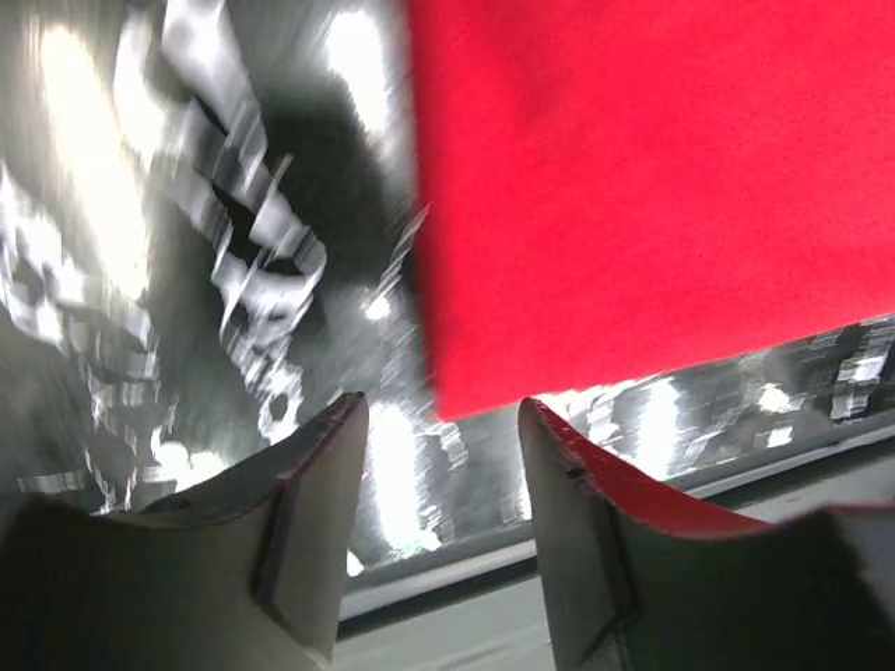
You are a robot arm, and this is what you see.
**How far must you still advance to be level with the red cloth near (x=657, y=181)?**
7 centimetres

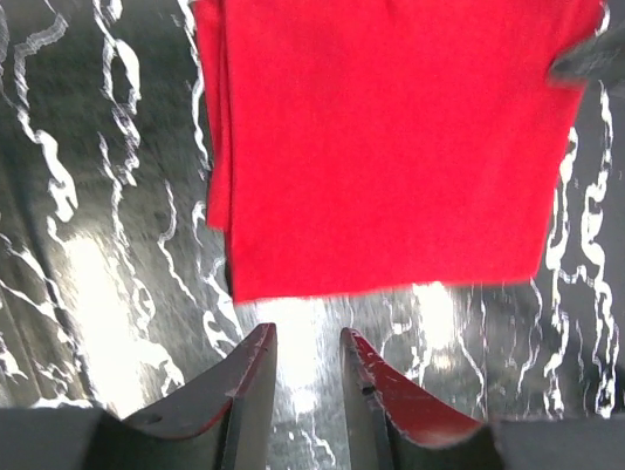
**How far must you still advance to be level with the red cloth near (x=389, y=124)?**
21 centimetres

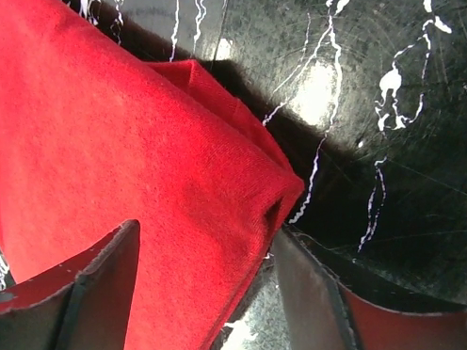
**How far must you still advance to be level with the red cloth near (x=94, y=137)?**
5 centimetres

